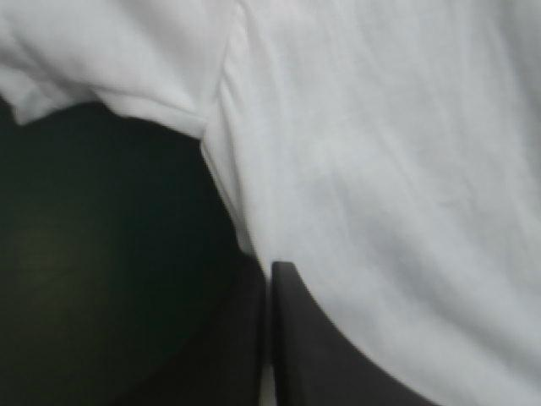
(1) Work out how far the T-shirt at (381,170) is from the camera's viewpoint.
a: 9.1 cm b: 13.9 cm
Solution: b
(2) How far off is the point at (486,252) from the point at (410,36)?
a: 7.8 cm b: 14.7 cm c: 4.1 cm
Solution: a
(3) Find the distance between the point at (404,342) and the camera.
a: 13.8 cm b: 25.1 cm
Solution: a
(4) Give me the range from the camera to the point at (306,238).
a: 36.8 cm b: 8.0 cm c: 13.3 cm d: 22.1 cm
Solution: c
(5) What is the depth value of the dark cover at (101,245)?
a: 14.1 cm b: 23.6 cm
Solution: a
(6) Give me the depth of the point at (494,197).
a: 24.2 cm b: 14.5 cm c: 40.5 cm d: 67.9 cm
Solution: b
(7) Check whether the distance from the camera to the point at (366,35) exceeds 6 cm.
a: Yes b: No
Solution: a
